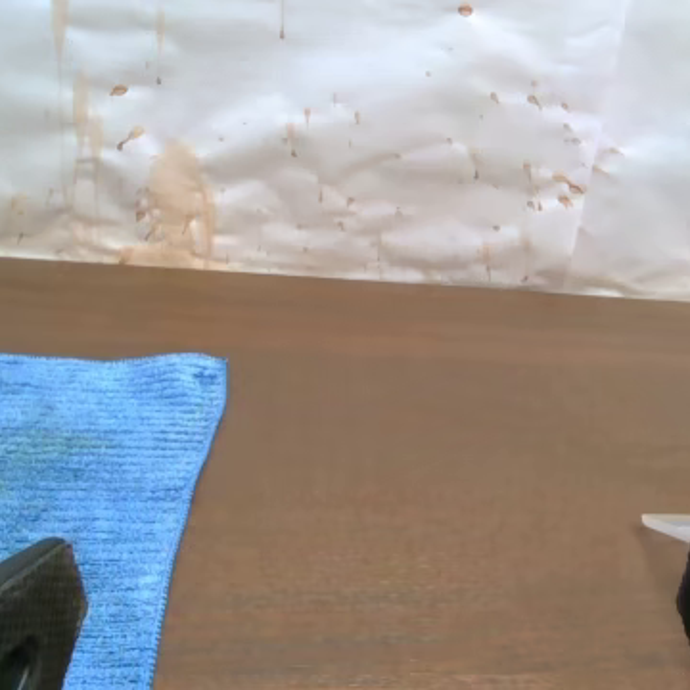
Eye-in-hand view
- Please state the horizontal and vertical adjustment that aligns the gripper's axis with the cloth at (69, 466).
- Left: 0.179 m, then down: 0.141 m
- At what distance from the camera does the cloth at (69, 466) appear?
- 0.347 m
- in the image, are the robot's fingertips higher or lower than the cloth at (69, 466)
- Lower
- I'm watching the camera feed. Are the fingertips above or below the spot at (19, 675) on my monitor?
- Above
